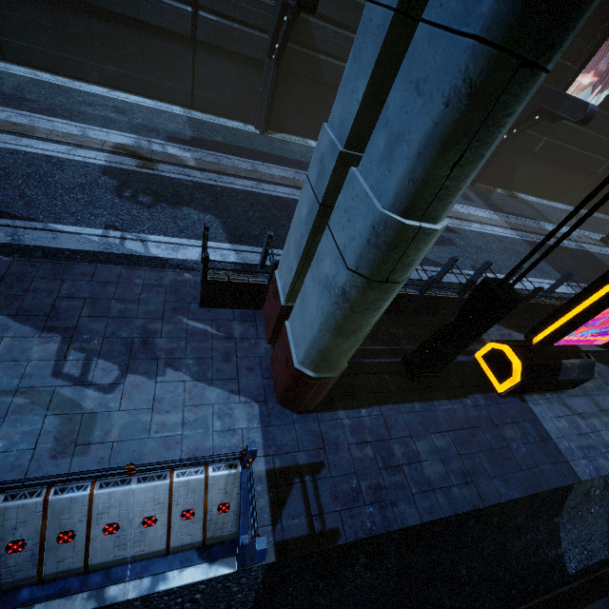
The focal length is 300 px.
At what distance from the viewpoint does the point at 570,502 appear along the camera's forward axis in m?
5.95

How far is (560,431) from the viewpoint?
6492 millimetres

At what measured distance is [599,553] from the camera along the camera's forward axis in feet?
19.7

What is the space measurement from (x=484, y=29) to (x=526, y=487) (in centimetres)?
664

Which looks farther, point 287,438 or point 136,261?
point 136,261

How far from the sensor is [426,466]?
16.6 ft

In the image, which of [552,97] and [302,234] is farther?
[552,97]

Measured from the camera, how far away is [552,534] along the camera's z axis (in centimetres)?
574

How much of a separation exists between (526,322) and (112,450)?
10.5m

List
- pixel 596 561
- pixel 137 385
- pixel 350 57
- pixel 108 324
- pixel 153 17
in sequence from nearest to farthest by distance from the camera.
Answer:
pixel 350 57 < pixel 137 385 < pixel 108 324 < pixel 596 561 < pixel 153 17

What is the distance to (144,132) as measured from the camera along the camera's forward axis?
9938mm

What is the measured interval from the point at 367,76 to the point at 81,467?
211 inches

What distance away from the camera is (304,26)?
1114 centimetres

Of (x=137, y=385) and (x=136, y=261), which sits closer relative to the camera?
(x=137, y=385)

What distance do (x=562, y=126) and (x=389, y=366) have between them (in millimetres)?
19104

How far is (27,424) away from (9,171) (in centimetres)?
623

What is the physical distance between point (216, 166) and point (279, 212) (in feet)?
9.06

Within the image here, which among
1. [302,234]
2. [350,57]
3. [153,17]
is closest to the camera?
[350,57]

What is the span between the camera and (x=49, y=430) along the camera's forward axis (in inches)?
152

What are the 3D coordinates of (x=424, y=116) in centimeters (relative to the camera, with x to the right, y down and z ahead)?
(83, -129, 210)

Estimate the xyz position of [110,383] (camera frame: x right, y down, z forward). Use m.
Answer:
(-2.83, 1.16, 4.46)

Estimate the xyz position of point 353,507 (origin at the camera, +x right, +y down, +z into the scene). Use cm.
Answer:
(69, 287, 431)

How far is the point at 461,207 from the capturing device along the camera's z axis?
14.2 metres
